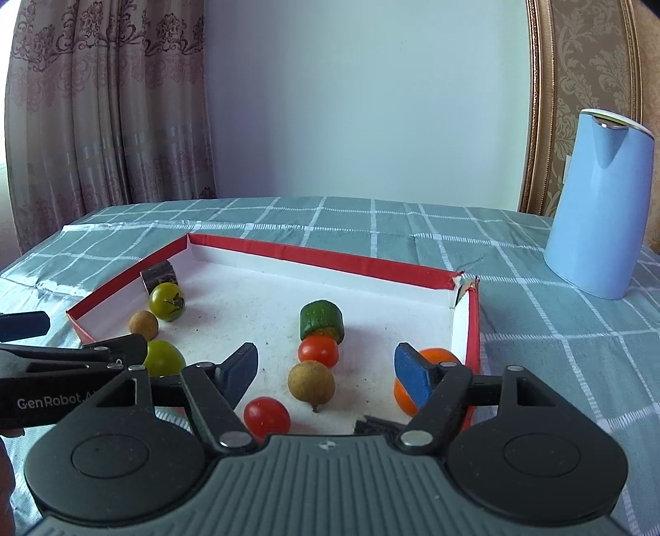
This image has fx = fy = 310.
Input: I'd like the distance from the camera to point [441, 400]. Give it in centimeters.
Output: 7.2
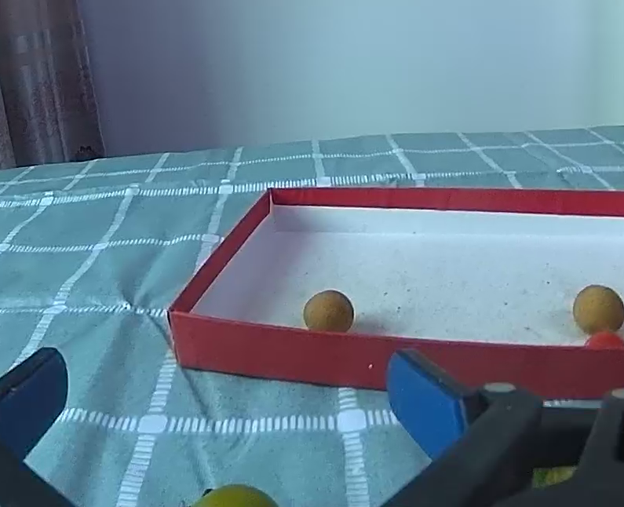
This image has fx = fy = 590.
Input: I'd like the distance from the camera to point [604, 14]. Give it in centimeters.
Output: 99.8
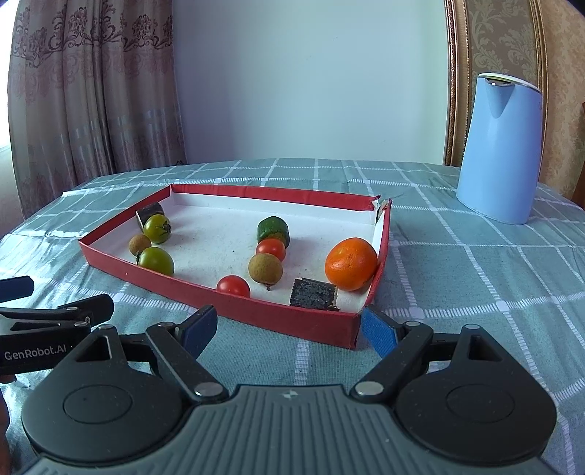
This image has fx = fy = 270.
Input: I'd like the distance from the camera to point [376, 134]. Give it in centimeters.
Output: 97.6
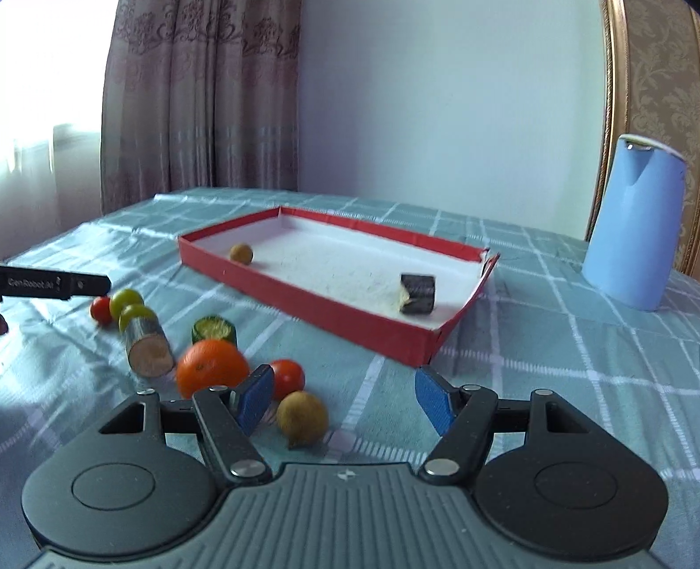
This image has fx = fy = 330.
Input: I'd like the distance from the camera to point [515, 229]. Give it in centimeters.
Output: 59.9
